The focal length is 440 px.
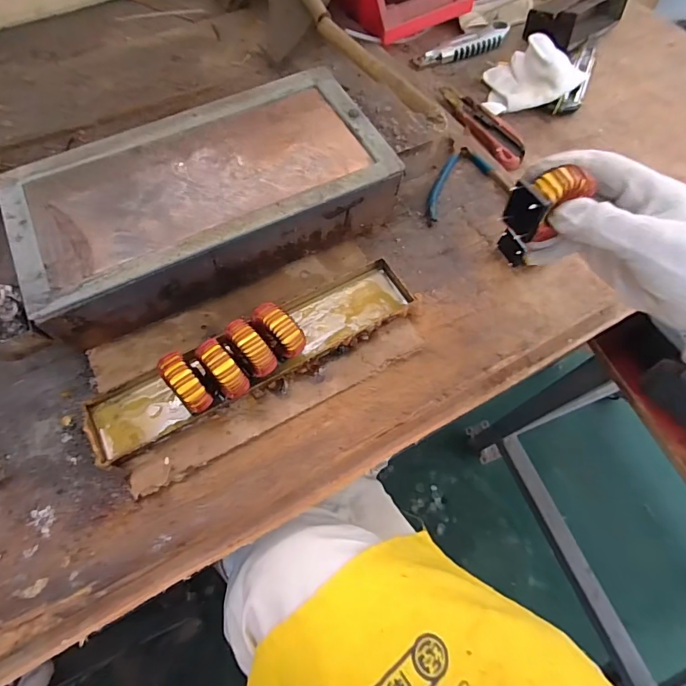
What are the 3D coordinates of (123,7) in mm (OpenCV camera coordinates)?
(-355, -541, 662)

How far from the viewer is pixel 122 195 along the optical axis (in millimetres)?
371

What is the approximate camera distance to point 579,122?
0.588 m

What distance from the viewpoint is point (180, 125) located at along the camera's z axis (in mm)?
408

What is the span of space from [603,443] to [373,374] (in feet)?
3.523

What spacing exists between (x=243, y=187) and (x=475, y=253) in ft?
0.806

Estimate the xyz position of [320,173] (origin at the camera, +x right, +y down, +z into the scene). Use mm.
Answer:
(-21, -156, 392)

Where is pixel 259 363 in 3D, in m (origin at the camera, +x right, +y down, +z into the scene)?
(-0.068, 0.016, 0.352)

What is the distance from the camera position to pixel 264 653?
0.372 metres

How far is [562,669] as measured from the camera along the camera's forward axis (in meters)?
0.389

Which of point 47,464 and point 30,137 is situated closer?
point 47,464

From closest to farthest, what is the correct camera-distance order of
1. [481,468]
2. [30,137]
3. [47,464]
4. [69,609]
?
1. [69,609]
2. [47,464]
3. [30,137]
4. [481,468]

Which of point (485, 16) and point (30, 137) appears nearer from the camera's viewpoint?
point (30, 137)

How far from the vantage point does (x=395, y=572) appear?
38.9 cm

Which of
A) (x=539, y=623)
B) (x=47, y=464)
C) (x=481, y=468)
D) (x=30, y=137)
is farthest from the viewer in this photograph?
(x=481, y=468)

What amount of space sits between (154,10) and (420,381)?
729mm

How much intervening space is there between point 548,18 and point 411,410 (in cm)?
61.8

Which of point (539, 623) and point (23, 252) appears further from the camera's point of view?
point (539, 623)

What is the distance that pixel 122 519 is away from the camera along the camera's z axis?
1.136ft

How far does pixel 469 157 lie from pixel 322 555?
45.4 cm

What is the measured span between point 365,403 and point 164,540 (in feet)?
0.633

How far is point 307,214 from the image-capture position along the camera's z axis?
0.377 metres

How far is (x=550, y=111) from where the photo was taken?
1.906 ft
